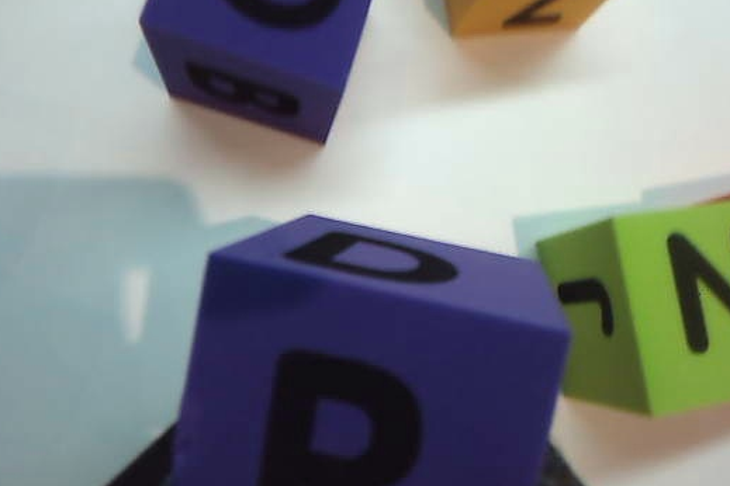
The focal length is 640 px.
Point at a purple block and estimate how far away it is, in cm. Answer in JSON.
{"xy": [367, 361], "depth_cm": 8.6}
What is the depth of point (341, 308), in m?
0.085
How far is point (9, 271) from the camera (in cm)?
18.0
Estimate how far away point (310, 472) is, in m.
0.089
